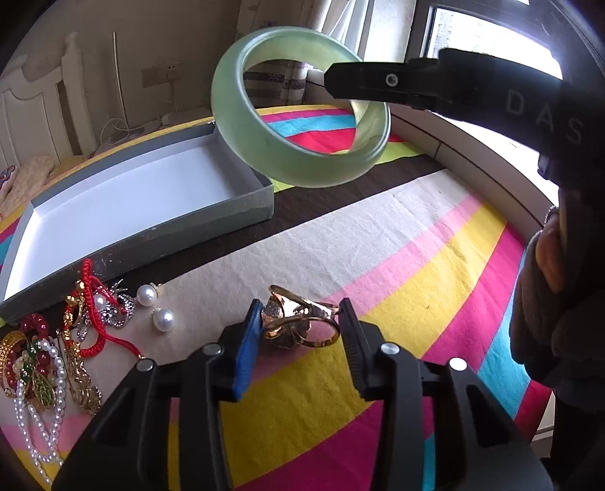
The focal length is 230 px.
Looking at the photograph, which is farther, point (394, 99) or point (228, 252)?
point (228, 252)

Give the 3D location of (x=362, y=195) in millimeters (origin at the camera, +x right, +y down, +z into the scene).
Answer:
(59, -52, 216)

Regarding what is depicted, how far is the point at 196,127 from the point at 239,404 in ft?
0.935

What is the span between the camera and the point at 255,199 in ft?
0.516

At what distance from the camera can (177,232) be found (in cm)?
13.9

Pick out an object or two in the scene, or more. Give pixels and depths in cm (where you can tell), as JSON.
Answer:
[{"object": "gold ring", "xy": [299, 321]}, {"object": "striped cloth", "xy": [416, 264], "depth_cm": 16.5}]

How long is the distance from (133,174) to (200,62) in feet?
2.841

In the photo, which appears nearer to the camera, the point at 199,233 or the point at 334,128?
the point at 199,233

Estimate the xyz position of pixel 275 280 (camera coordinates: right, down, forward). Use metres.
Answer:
(-0.016, 0.020, 0.145)

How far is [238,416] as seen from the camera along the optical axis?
0.090 m

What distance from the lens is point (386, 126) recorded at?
87 mm

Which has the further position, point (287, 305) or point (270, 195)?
point (270, 195)

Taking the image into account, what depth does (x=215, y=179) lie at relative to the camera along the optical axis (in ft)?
0.679

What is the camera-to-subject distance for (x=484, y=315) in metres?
0.140

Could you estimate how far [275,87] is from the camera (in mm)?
621

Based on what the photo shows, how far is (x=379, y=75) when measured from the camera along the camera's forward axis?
6.6 cm

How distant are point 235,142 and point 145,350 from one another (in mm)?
121

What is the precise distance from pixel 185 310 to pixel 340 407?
0.103m
